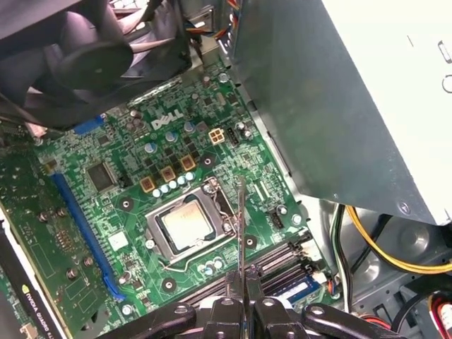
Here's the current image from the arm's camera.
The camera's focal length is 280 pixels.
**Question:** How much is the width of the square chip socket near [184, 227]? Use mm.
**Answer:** 45 millimeters

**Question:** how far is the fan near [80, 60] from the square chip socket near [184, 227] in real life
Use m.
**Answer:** 0.143 meters

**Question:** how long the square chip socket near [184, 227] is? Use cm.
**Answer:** 6.7 centimeters

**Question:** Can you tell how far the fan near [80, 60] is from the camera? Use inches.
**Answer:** 4.7 inches

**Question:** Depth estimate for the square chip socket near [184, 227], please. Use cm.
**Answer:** 22.4 centimeters

